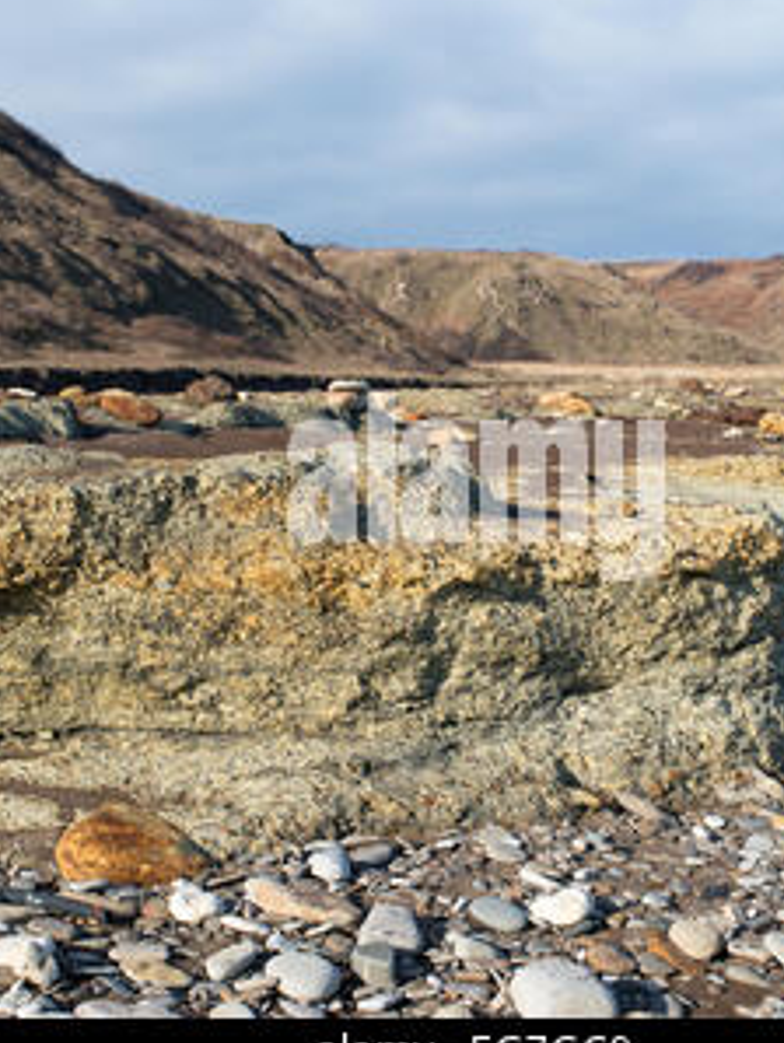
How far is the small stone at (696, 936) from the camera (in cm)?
329.2
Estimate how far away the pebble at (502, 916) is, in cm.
335.2
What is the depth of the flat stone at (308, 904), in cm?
332.5
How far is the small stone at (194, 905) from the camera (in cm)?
327.9
